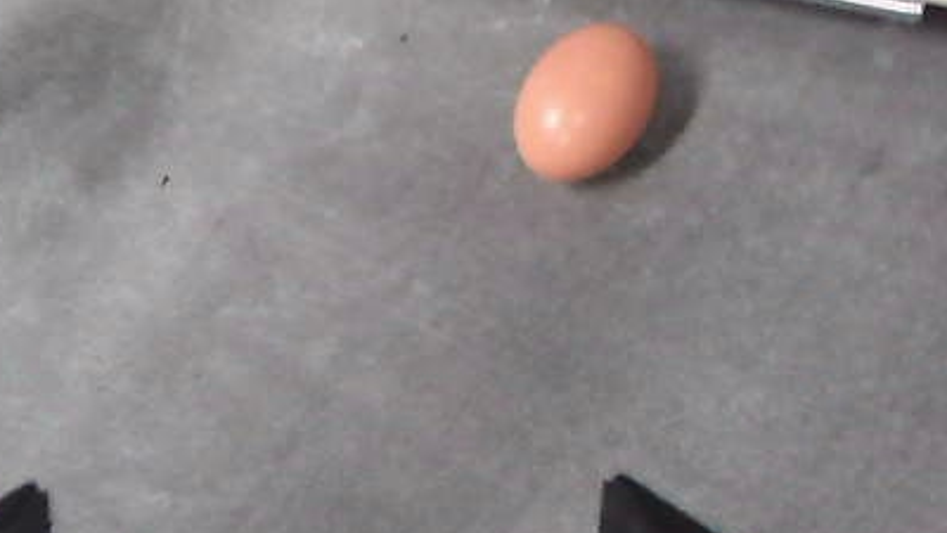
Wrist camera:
What's the egg near (588, 105)'s width in centimetres? Return JSON.
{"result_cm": 5.8}
If I'm looking through this camera, how far away is the egg near (588, 105) in centimetres? Return JSON.
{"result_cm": 35.0}
